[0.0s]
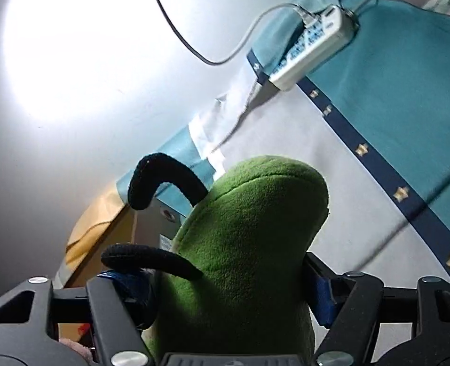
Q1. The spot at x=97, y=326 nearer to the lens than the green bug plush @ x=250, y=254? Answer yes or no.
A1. Yes

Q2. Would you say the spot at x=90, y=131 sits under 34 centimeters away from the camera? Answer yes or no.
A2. No

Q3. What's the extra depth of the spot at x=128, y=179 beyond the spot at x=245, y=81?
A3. Looks like 15 centimeters.

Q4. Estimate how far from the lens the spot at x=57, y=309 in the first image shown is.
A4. Estimated at 8 centimeters.

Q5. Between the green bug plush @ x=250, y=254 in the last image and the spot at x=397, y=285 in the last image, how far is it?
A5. I get 18 centimeters.

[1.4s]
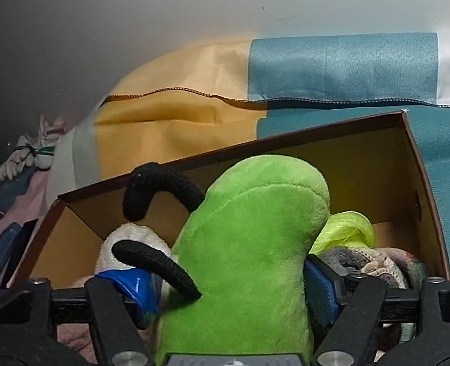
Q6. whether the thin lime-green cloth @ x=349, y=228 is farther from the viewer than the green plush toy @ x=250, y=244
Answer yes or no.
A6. Yes

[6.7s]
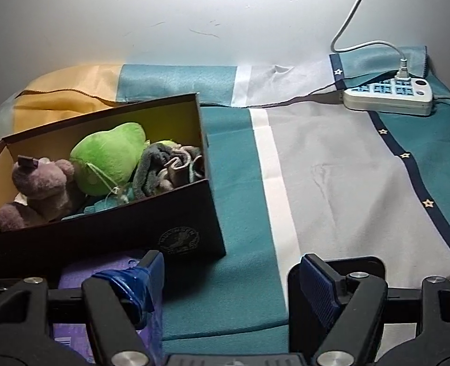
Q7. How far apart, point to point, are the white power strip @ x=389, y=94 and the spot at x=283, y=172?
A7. 26 centimeters or so.

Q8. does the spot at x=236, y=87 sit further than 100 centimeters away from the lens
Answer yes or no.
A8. No

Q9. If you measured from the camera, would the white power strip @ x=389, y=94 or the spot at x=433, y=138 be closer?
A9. Looks like the spot at x=433, y=138.

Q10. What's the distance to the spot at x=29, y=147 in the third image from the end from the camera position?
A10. Maybe 76 centimeters.

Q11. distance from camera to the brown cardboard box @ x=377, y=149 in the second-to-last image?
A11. I'd estimate 22 centimeters.

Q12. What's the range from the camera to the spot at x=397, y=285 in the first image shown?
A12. 23 centimeters or so.

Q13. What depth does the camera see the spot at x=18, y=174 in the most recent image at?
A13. That's 31 centimeters.

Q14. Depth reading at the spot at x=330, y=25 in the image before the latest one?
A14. 39 centimeters from the camera.

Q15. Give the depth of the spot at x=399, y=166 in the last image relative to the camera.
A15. It's roughly 45 centimeters from the lens.

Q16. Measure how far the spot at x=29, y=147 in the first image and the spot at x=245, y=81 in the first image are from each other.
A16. Close to 54 centimeters.

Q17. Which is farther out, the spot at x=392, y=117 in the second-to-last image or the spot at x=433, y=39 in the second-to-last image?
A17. The spot at x=433, y=39 in the second-to-last image, by depth.

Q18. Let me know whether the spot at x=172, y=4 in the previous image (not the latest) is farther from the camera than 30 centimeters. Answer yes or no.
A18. Yes

